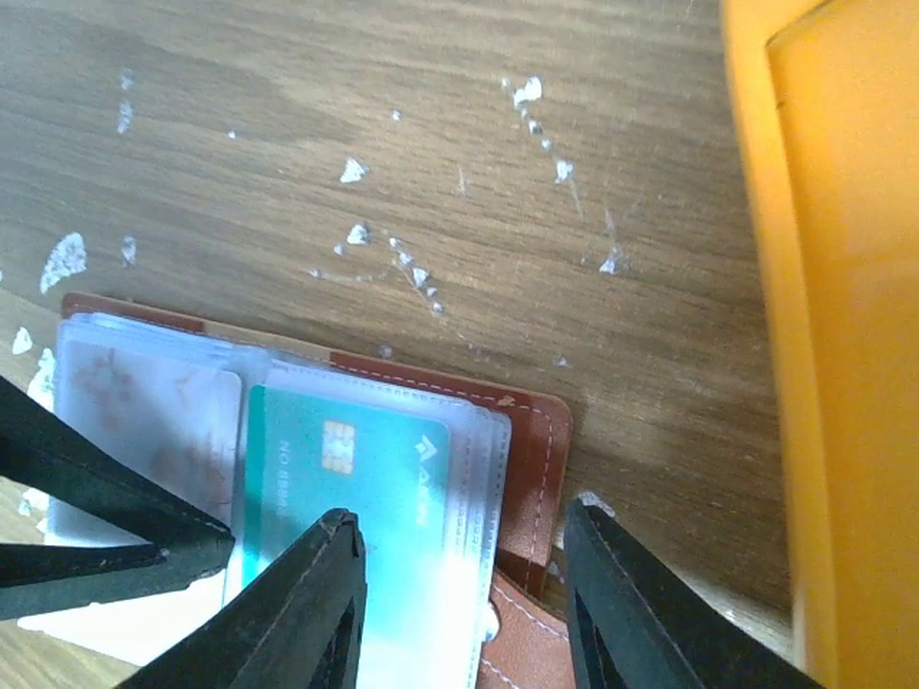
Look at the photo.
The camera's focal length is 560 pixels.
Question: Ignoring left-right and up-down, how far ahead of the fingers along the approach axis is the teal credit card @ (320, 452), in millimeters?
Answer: 30 millimeters in the pointing direction.

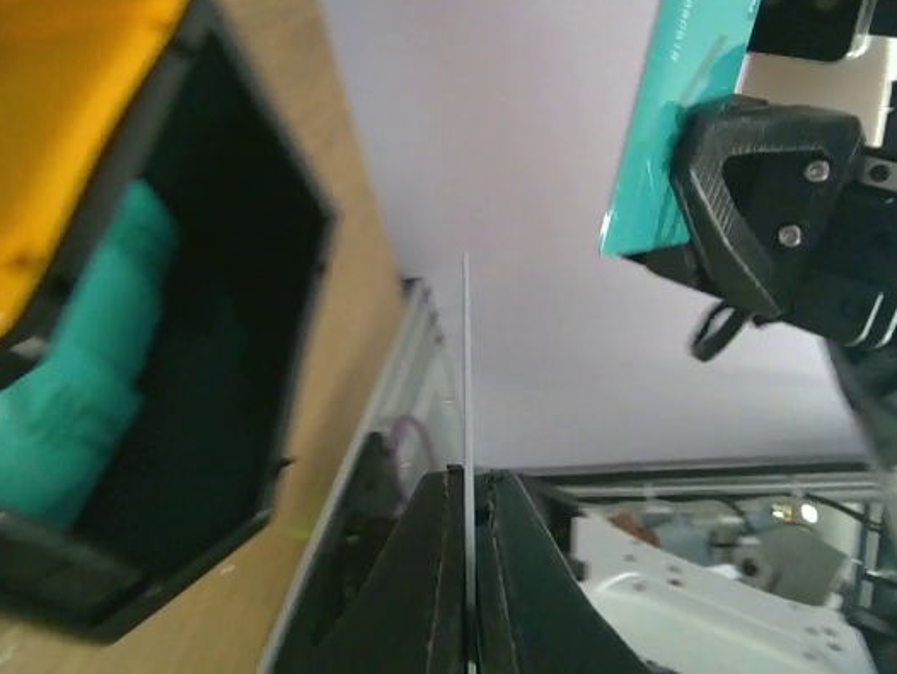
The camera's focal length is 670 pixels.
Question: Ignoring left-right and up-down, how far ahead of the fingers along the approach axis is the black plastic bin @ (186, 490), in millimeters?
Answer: 106 millimeters in the pointing direction.

